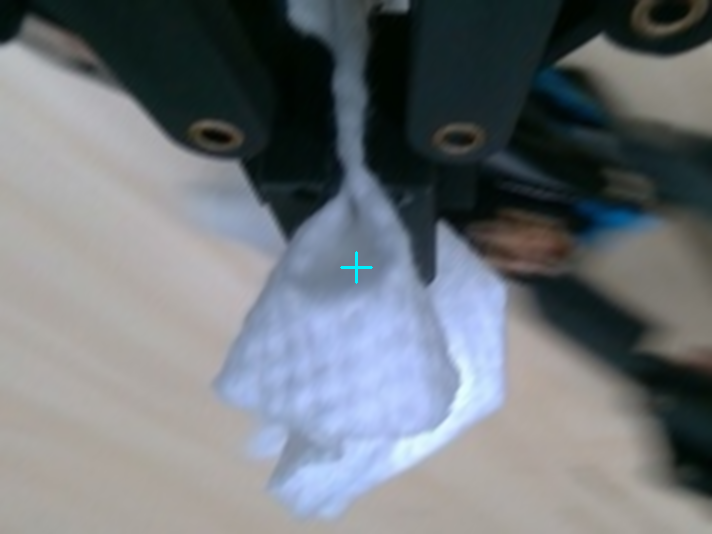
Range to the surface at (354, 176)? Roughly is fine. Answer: 3 inches
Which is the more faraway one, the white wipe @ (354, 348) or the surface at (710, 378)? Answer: the surface at (710, 378)
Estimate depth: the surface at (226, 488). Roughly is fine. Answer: 12 inches
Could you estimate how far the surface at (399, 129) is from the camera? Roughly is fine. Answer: 3 inches
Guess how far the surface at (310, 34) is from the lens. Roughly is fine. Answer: 3 inches
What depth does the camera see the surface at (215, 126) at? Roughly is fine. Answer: 3 inches
